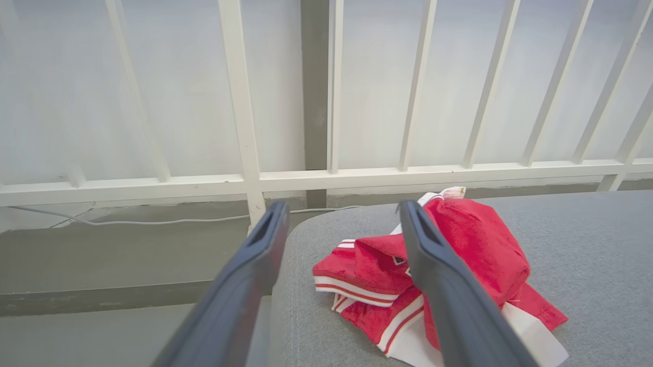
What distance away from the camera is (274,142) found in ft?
3.038

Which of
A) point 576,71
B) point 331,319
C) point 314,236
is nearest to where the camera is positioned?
point 331,319

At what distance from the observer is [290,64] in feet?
2.718

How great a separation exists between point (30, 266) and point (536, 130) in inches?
54.22

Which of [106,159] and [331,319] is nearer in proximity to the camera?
[331,319]

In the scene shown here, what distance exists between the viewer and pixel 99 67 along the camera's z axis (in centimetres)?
75.5

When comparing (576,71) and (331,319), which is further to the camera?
(576,71)

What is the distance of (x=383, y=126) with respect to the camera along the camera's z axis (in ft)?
2.969

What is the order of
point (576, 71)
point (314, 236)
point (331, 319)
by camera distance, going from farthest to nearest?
point (576, 71) > point (314, 236) > point (331, 319)

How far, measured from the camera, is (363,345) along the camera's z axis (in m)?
0.227

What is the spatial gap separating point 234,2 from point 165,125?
0.501 m

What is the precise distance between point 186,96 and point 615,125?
141.6cm

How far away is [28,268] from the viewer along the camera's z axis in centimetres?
62.7

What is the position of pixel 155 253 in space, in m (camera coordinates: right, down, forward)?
(-0.414, 0.170, 0.675)

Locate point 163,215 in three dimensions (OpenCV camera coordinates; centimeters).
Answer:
(-46.5, 9.3, 79.7)

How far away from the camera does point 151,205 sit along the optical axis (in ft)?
2.729

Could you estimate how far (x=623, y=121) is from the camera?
0.884 m

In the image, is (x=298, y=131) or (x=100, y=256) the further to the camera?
(x=298, y=131)

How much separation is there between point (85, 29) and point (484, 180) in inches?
46.81

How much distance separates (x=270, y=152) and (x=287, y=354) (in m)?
0.749

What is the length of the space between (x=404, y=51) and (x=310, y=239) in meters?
0.707

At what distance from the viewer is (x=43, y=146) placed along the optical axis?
83.4cm

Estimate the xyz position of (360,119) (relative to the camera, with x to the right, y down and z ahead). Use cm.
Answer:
(11.0, -20.4, 88.7)
